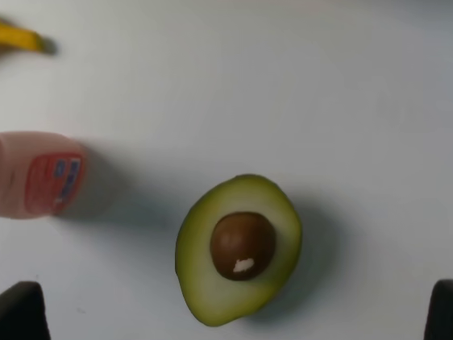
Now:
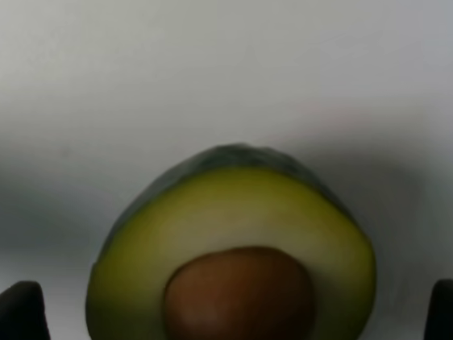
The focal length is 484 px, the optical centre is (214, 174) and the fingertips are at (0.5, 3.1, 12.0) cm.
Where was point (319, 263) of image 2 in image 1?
[279, 226]
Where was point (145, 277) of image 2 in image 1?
[206, 225]
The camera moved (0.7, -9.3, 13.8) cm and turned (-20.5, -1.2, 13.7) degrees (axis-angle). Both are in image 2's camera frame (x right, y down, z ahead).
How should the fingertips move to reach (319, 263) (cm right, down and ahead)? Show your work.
Match in image 1: (279, 226)
Lens distortion: small
Corrected for the turn = (279, 226) rotated by (20.5, 1.2, -13.7) degrees = (281, 32)
Parallax in y = 32 - 263 = -231 px
Pixels from centre = 32 - 174 = -142 px
Depth = (focal length · move down - pixels from centre · move ahead) / parallax = (484 · (-9.3) - (-142) · 13.8) / (-231) = (-4501.2 - (-1959.6)) / (-231) = -2541.6 / (-231) = 11.0 cm
Right of the camera = (x - centre x) · depth / focal length = (319 - 214) · 11.0 / 484 = 2.4 cm
Down from the camera = (y - centre y) · depth / focal length = (263 - 174) · 11.0 / 484 = 2.0 cm
From the fingertips = (right, down, depth) - fingertips = (2.4, 2.0, 11.0) - (0.5, 3.1, 12.0) = (1.9, -1.1, -1.0) cm
Between the fingers? maybe
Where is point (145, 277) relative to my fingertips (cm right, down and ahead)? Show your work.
Match in image 1: (206, 225)
Lens distortion: small
Corrected for the turn = (206, 225) rotated by (20.5, 1.2, -13.7) degrees = (208, 50)
Parallax in y = 50 - 277 = -227 px
Pixels from centre = 50 - 174 = -124 px
Depth = (focal length · move down - pixels from centre · move ahead) / parallax = (484 · (-9.3) - (-124) · 13.8) / (-227) = (-4501.2 - (-1711.2)) / (-227) = -2790 / (-227) = 12.3 cm
Right of the camera = (x - centre x) · depth / focal length = (145 - 214) · 12.3 / 484 = -1.8 cm
Down from the camera = (y - centre y) · depth / focal length = (277 - 174) · 12.3 / 484 = 2.6 cm
From the fingertips = (right, down, depth) - fingertips = (-1.8, 2.6, 12.3) - (0.5, 3.1, 12.0) = (-2.3, -0.5, 0.3) cm
Between the fingers? maybe
